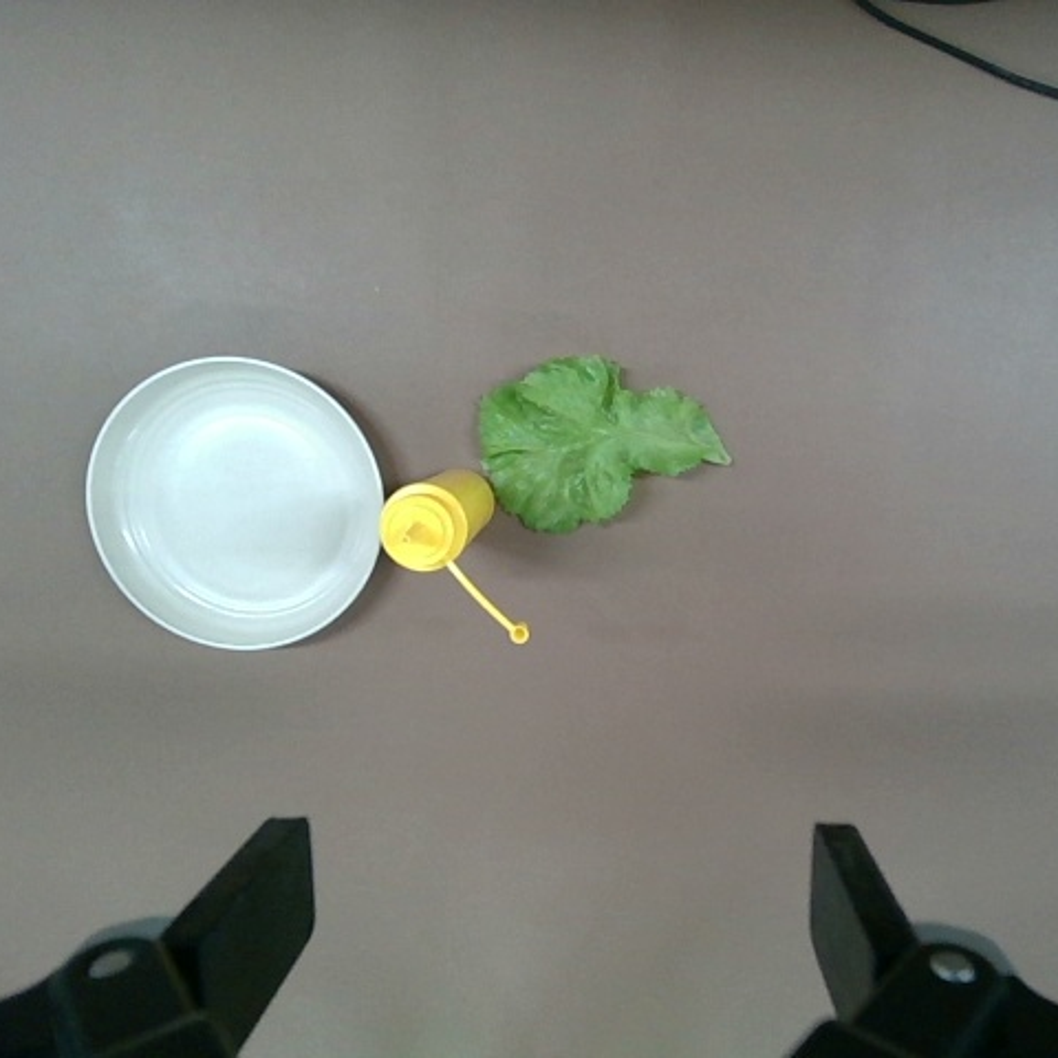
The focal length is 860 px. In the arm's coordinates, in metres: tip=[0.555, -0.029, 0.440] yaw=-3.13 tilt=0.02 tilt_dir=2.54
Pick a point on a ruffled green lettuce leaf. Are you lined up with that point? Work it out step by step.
Ruffled green lettuce leaf: pixel (589, 444)
Going straight down, the gripper lands at: (596, 538)
Error right in the picture: about -0.003 m
Error up in the picture: about 0.066 m
Picture right, in the arm's axes = (cos(yaw), sin(yaw)) = (cos(-3.13), sin(-3.13)) = (-1.000, -0.012)
Picture up, in the arm's axes = (-sin(yaw), cos(yaw)) = (0.012, -1.000)
Move = error right * picture right + error up * picture up = -0.003 * (-1.000, -0.012) + 0.066 * (0.012, -1.000) = (0.004, -0.066) m
New position = tip + move = (0.555, -0.029) + (0.004, -0.066) = (0.559, -0.095) m
Distance to move = sqrt(0.004^2 + (-0.066)^2) = 0.066 m
Lined up (within 0.02 m)? 0.066 >= 0.02, so no
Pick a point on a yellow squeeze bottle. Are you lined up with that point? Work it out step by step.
Yellow squeeze bottle: pixel (433, 521)
Going straight down, the gripper lands at: (596, 538)
Error right in the picture: about -0.084 m
Error up in the picture: about 0.030 m
Picture right, in the arm's axes = (cos(yaw), sin(yaw)) = (cos(-3.13), sin(-3.13)) = (-1.000, -0.012)
Picture up, in the arm's axes = (-sin(yaw), cos(yaw)) = (0.012, -1.000)
Move = error right * picture right + error up * picture up = -0.084 * (-1.000, -0.012) + 0.030 * (0.012, -1.000) = (0.084, -0.029) m
New position = tip + move = (0.555, -0.029) + (0.084, -0.029) = (0.639, -0.058) m
Distance to move = sqrt(0.084^2 + (-0.029)^2) = 0.089 m
Lined up (within 0.02 m)? 0.089 >= 0.02, so no
